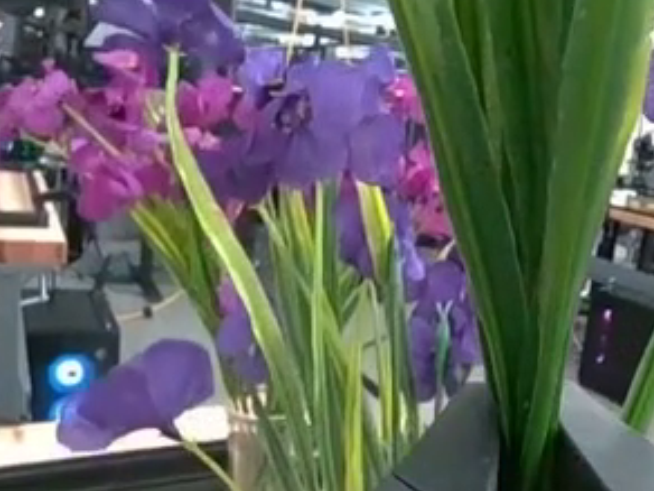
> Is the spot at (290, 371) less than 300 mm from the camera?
yep
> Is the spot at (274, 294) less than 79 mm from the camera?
nope
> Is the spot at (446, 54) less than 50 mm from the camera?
nope
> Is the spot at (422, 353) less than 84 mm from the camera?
nope
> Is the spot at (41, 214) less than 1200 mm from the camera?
nope
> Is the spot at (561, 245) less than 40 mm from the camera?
nope
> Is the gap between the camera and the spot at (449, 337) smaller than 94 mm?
nope
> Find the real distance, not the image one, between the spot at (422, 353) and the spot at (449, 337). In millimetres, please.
8 mm
